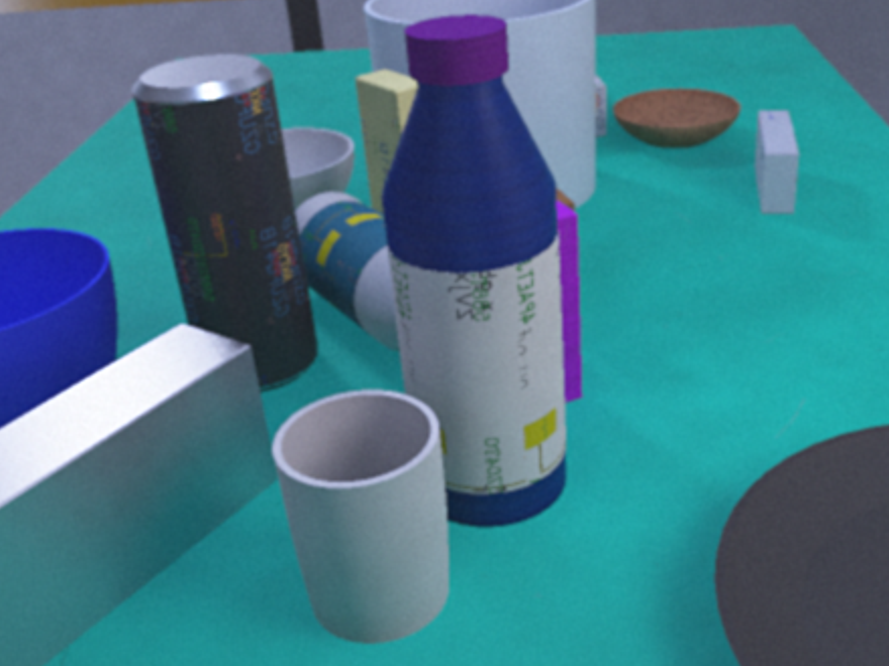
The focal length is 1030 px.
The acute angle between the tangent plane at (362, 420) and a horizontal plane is 90 degrees.
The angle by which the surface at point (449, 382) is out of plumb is 0 degrees.
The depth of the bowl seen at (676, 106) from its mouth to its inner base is 0.018 metres.
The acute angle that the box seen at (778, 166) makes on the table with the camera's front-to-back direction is 15 degrees.
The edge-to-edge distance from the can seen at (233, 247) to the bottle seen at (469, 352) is 0.083 metres.
